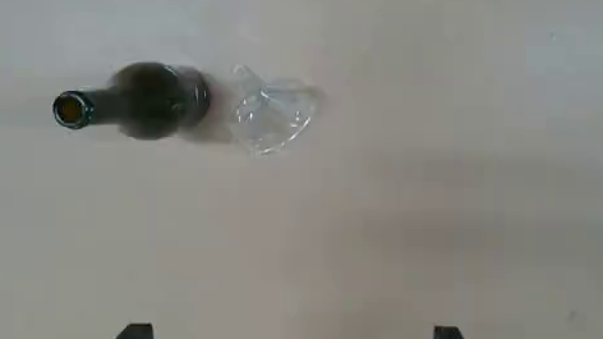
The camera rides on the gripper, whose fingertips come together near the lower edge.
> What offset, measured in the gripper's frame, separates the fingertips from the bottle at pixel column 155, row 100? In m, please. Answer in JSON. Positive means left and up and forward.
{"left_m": 0.166, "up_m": 0.081, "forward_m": 0.352}
